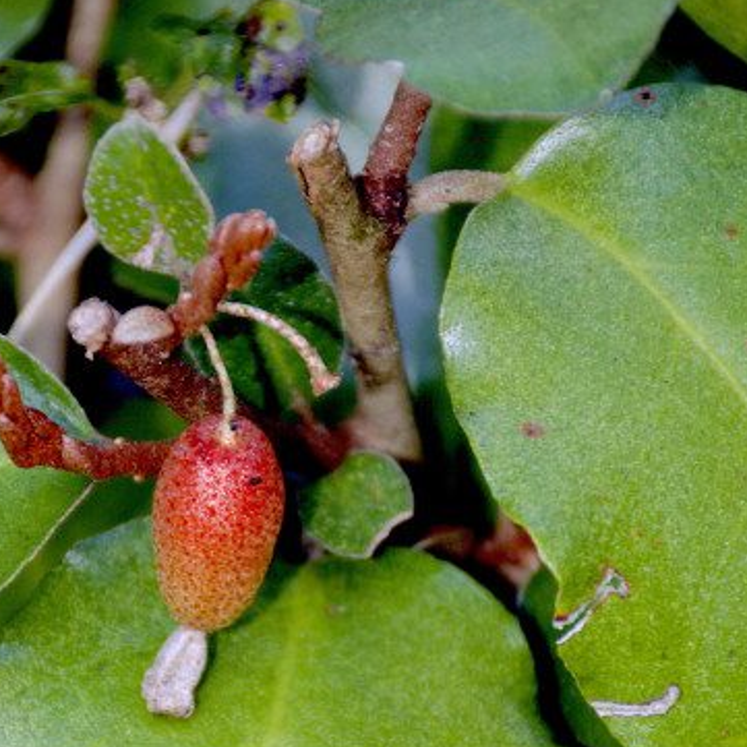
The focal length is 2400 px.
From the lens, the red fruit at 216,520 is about 6.7 inches away.
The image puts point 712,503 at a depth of 6.8 inches.
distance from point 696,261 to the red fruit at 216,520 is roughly 1.6 inches
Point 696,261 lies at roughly 6.9 inches from the camera.
